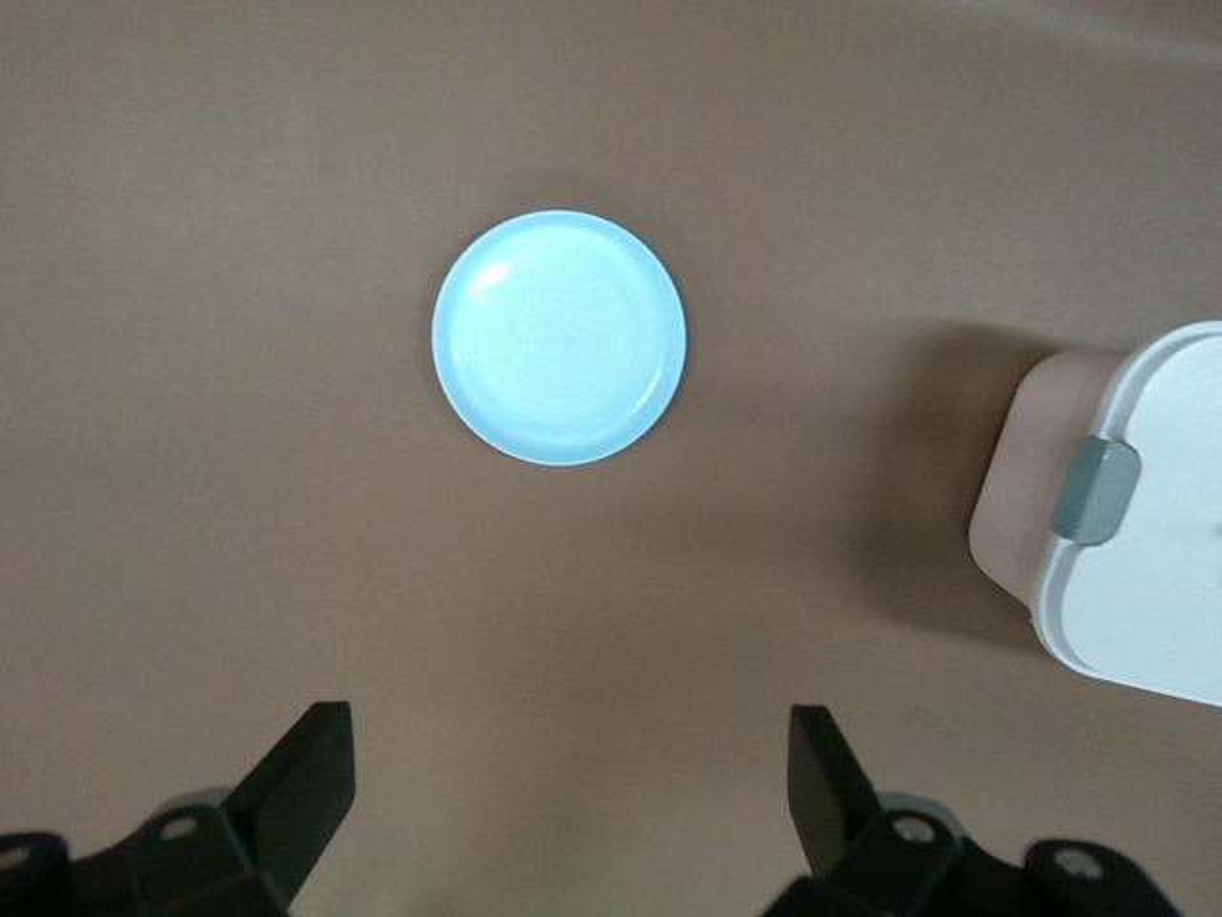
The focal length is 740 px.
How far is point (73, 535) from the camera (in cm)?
56.7
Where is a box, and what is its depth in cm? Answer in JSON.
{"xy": [1146, 535], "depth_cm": 46.4}
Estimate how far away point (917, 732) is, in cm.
65.9
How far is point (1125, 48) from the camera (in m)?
0.55
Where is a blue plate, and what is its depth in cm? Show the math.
Position in the image: (556, 335)
Edges: (432, 338), (686, 338)
Span in the image = 686 - 432 = 254 px
True span ≈ 18.8 cm
Distance = focal length × true span / span in the image = 740 × 18.8 / 254 = 54.8 cm
